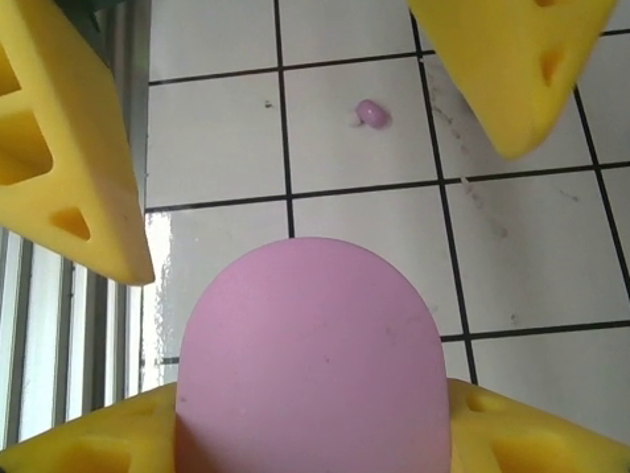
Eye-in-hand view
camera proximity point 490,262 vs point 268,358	Point 268,358.
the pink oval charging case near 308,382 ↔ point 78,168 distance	4.9 cm.
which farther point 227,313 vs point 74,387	Point 74,387.
